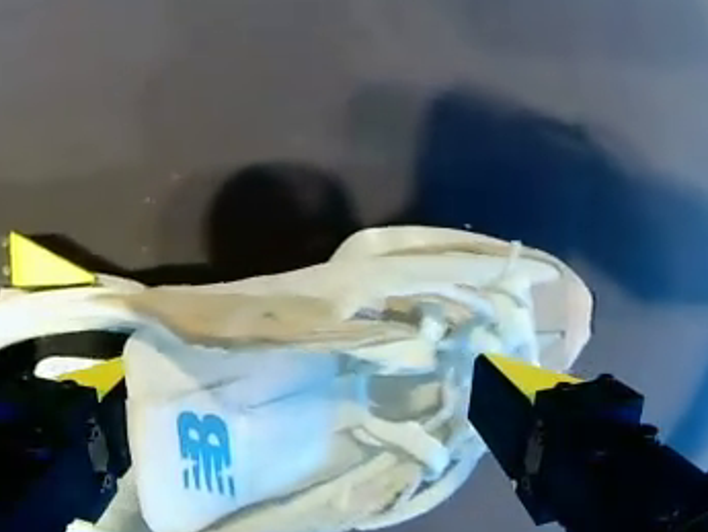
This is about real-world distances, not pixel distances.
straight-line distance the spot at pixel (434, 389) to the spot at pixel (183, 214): 0.131 meters.
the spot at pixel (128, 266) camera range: 0.180 meters.
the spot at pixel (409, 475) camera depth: 0.127 meters.
